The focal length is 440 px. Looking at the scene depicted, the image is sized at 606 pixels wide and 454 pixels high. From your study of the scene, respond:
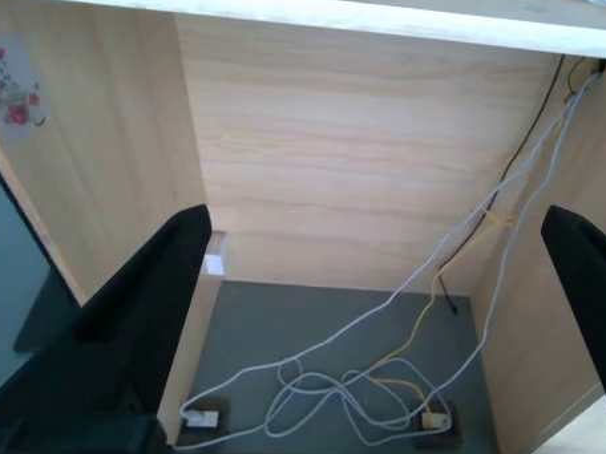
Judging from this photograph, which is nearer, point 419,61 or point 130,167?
point 130,167

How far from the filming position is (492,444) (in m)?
0.98

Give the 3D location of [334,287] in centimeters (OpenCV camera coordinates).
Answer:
(9.1, 17.2, 124.5)

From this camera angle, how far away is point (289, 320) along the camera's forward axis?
1.18 meters

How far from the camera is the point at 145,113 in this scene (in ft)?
2.30

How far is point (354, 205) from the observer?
1.03m

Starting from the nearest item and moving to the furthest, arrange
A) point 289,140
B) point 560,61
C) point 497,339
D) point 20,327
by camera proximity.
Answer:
point 560,61 → point 289,140 → point 497,339 → point 20,327

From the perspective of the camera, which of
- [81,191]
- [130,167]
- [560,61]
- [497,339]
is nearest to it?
[81,191]

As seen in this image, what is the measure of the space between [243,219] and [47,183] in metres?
0.62

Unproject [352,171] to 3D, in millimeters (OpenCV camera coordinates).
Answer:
(111, -118, 968)

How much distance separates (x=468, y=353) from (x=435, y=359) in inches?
3.67

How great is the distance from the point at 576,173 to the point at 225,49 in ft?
2.17

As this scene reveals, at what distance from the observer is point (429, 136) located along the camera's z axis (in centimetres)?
88.7

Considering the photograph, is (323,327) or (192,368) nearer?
(192,368)

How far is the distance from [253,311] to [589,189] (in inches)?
32.71

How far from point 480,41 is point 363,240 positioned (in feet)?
2.77

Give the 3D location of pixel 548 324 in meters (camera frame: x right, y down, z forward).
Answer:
(0.476, 0.190, 0.819)

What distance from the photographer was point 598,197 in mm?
695

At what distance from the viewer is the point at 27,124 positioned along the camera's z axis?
45.9 centimetres

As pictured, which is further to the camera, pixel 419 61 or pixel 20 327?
pixel 20 327

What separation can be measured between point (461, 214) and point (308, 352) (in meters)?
0.51

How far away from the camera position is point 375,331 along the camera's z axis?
45.47 inches

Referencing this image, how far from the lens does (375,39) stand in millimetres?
774
